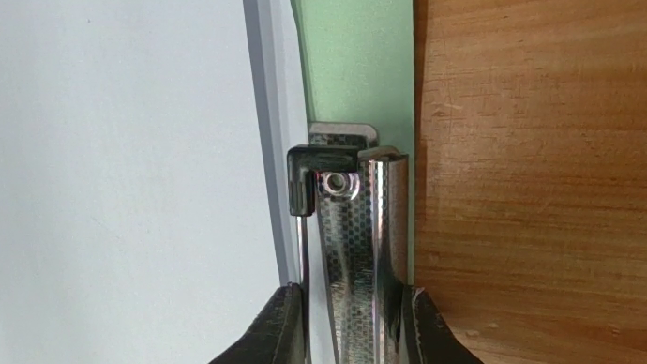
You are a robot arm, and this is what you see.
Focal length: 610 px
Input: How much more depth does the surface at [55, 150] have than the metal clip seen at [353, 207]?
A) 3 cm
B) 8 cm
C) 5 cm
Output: B
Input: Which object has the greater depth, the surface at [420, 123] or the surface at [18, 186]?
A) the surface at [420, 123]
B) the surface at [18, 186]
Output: B
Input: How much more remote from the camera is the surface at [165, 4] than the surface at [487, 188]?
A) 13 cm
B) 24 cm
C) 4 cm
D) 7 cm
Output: C
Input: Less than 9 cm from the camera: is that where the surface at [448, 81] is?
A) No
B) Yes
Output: A
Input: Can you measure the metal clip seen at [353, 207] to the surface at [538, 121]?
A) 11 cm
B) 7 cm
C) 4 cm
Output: C
